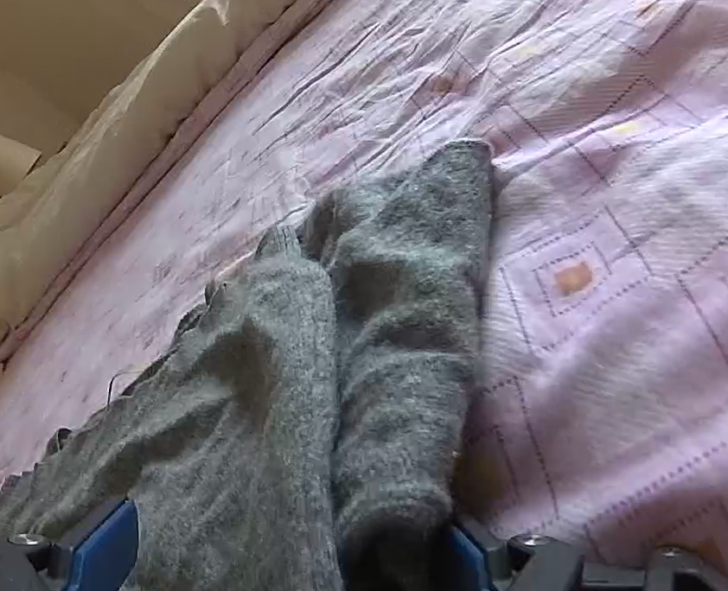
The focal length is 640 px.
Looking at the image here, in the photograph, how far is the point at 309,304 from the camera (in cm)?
16.6

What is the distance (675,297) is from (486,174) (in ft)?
0.278

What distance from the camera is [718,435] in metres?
0.101

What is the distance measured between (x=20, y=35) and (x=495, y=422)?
107.07 inches

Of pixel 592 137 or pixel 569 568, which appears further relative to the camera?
pixel 592 137

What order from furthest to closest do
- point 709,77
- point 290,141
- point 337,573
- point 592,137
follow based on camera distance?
point 290,141 > point 592,137 > point 709,77 > point 337,573

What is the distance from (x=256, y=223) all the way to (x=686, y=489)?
0.993 feet

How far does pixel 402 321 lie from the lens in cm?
14.2

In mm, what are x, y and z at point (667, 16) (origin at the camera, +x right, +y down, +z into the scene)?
(102, -93, 182)

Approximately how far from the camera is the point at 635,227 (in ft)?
0.487

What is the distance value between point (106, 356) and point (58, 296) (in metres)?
0.495

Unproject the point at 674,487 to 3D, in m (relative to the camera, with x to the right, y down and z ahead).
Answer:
(0.056, 0.032, 0.101)

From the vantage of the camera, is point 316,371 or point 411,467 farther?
point 316,371

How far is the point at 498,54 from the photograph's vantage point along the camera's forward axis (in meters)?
0.264

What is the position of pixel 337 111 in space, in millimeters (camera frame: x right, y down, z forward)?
(-14, -114, 388)

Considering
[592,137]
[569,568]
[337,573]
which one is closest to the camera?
[569,568]

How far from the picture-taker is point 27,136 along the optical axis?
84.51 inches

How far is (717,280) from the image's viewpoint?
0.395 feet

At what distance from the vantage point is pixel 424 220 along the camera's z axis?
180 mm

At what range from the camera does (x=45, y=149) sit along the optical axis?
2.196 meters

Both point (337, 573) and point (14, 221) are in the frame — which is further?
point (14, 221)

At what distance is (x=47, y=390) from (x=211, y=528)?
1.526 feet

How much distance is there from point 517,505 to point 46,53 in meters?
2.708
